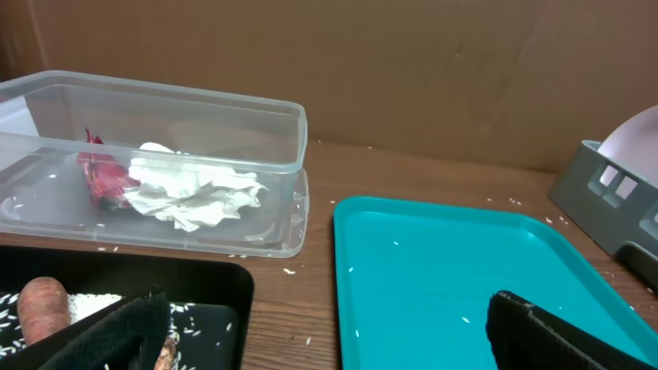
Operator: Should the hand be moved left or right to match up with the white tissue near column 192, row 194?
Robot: Left.
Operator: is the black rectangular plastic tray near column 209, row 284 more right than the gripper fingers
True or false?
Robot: false
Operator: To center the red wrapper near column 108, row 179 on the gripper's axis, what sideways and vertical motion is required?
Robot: Left by 20.5cm and down by 5.7cm.
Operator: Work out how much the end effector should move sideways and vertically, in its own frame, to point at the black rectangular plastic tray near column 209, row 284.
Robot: Left by 9.7cm and down by 11.6cm.
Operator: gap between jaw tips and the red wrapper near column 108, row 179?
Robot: 29.7cm.
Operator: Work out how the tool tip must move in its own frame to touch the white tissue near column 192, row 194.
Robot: Left by 13.1cm, down by 7.6cm and forward by 21.2cm.
